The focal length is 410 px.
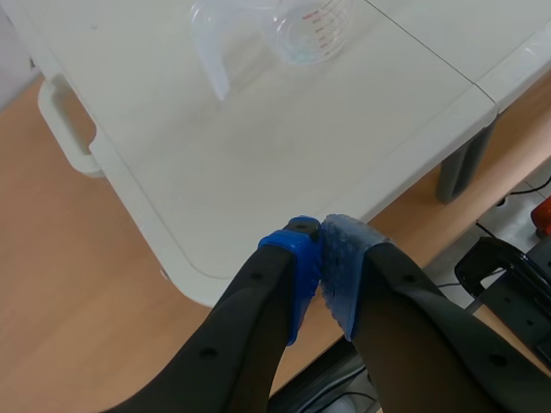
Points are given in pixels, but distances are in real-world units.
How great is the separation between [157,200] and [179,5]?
0.206 metres

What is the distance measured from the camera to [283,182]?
0.318 meters

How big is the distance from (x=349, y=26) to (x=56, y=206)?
0.550m

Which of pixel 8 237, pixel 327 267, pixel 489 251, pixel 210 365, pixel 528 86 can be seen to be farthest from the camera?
pixel 8 237

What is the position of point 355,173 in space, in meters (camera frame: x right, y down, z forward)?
(0.060, -0.025, 0.304)

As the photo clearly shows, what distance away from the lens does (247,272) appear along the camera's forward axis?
0.313ft

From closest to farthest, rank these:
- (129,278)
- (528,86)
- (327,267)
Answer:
(327,267), (528,86), (129,278)

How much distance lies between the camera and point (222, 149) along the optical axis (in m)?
0.343

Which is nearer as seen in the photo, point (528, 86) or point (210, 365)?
point (210, 365)

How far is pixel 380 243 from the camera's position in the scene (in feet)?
0.348

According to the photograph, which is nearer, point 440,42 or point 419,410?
point 419,410

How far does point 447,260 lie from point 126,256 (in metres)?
0.464

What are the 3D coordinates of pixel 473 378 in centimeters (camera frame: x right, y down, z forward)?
(3.1, 2.7, 6.1)

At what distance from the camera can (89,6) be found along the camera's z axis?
1.473 ft

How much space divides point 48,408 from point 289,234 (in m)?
0.618

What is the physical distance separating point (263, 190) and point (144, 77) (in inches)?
6.97

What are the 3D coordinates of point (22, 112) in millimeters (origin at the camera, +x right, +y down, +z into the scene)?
(-466, -174, 759)

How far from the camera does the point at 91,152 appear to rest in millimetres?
404

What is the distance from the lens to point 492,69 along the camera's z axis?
0.297m

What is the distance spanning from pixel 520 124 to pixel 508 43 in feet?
0.767

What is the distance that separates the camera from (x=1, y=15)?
26.83 inches

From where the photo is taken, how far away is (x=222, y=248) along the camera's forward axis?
0.315 meters

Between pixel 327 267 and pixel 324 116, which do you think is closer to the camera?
pixel 327 267
